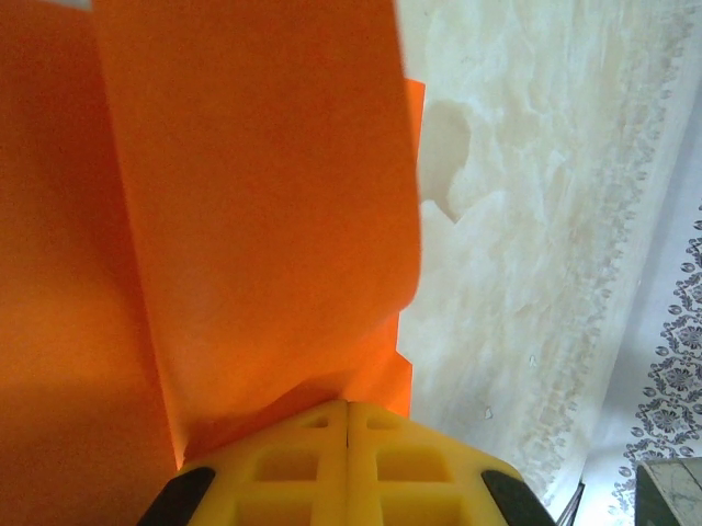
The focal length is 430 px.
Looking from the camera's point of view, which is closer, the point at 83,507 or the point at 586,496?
the point at 83,507

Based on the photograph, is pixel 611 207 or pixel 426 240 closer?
pixel 426 240

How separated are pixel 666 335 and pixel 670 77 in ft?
1.268

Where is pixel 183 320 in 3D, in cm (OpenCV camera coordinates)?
(-2.3, 0.8, 6.2)

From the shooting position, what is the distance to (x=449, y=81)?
9.9cm

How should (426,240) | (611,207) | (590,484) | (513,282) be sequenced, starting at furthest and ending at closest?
(590,484) → (611,207) → (513,282) → (426,240)

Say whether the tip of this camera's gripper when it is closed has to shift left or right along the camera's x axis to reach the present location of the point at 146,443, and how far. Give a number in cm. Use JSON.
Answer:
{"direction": "left", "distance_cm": 3.1}

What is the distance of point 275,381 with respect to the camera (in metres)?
0.077

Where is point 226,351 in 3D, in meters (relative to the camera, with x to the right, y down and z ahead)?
(-0.019, 0.013, 0.068)

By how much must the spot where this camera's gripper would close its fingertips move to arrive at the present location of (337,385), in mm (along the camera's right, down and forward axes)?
(-2, -9, -3)

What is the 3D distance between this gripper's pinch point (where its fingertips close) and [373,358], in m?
0.015

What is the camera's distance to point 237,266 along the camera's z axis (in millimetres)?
66

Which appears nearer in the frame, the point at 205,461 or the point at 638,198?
the point at 205,461

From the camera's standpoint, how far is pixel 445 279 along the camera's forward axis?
4.80 inches

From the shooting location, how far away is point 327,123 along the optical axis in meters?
0.070

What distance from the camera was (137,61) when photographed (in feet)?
0.162

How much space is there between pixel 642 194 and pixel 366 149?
0.411 metres

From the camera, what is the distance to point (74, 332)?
0.177 ft

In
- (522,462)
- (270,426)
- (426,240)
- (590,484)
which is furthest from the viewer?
(590,484)

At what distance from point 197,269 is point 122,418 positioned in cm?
2.4

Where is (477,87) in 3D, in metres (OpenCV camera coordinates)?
(0.034, -0.046, 0.110)

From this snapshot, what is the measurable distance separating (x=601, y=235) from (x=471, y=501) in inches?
11.01

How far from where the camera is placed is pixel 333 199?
7.6 cm

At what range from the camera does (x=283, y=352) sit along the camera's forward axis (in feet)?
0.250

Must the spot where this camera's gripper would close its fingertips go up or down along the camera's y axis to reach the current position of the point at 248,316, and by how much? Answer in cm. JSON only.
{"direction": "up", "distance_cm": 2.6}

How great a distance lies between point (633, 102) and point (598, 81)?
94 millimetres
